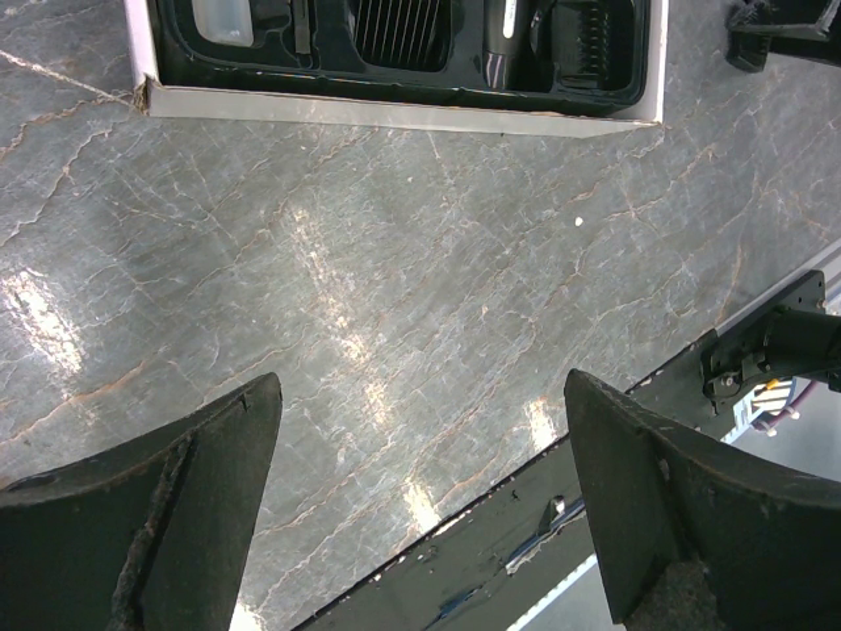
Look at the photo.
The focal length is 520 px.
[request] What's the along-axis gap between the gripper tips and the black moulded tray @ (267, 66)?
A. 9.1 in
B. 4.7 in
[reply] B
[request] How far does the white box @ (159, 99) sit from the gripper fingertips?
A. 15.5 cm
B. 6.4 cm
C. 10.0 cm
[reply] A
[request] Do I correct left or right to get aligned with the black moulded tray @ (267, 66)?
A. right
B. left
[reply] B
